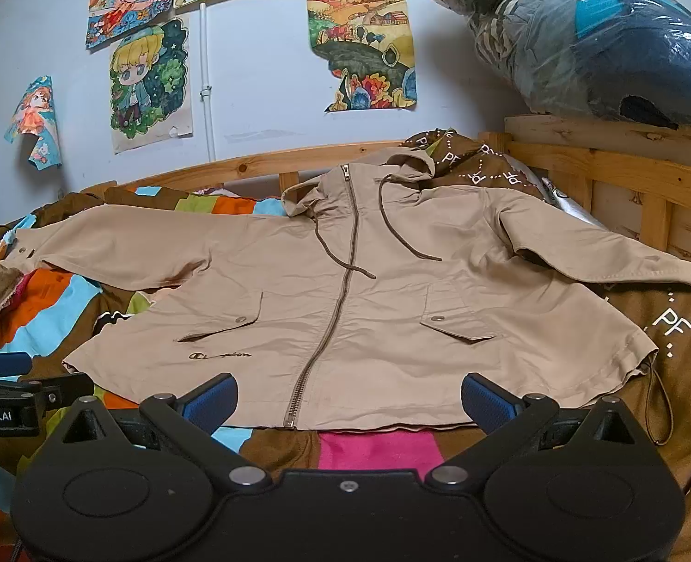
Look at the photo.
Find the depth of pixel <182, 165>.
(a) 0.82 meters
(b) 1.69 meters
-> a
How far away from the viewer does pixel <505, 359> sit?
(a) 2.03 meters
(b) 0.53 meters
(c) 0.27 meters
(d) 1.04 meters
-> c
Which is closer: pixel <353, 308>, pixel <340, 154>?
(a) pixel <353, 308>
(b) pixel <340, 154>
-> a
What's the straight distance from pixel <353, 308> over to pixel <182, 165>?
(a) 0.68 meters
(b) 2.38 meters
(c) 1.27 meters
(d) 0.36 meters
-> a
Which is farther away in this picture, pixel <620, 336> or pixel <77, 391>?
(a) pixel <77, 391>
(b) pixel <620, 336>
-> b
